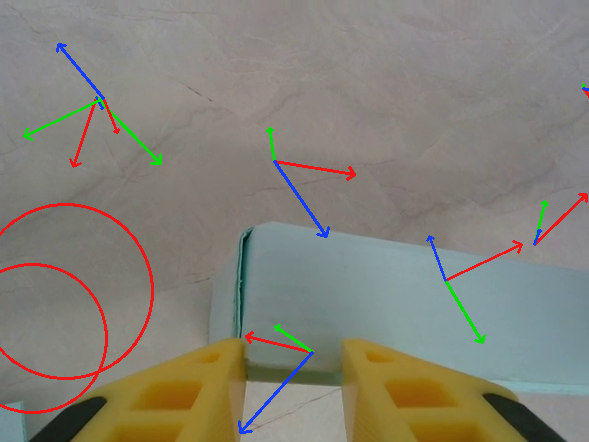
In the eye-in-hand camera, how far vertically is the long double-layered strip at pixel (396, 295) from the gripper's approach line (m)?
Up by 0.007 m
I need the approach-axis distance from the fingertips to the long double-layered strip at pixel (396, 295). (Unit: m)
Approximately 0.018 m
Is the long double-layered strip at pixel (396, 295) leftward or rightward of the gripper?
Right
